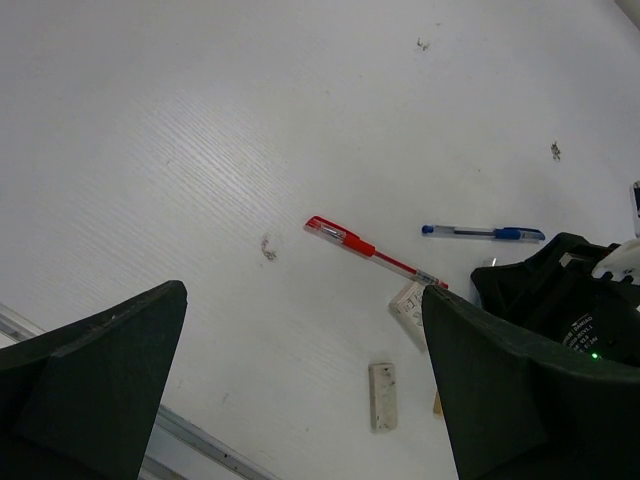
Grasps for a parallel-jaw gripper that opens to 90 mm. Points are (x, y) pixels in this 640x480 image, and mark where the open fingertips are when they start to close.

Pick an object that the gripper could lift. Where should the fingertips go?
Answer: [[358, 397], [402, 393]]

